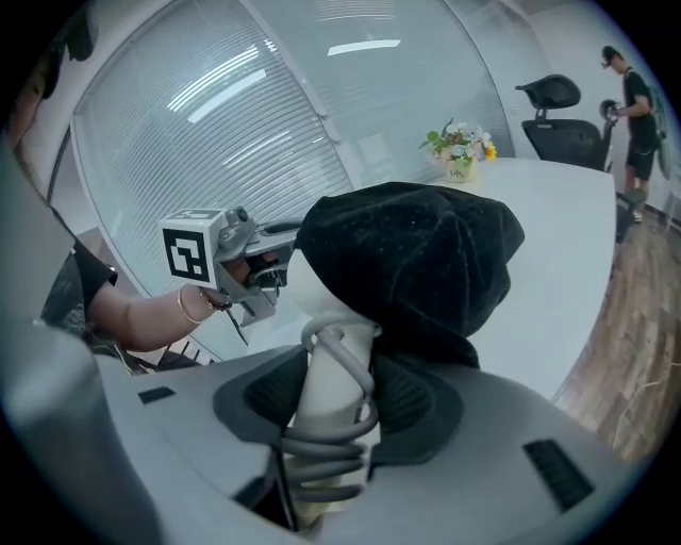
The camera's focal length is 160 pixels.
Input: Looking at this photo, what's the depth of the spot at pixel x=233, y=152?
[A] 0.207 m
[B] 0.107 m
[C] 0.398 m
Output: [C] 0.398 m
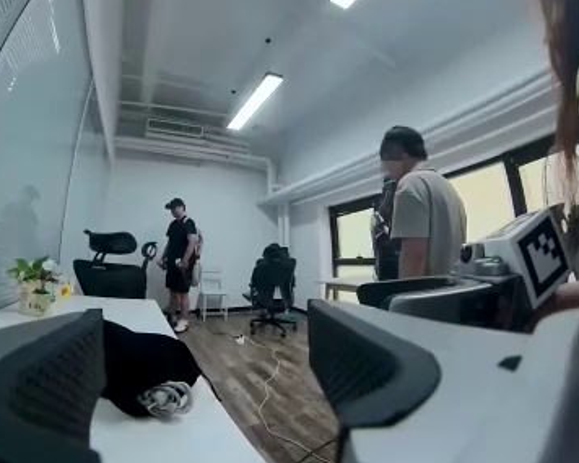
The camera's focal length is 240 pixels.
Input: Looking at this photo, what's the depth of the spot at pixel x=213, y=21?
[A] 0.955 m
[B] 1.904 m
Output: [B] 1.904 m
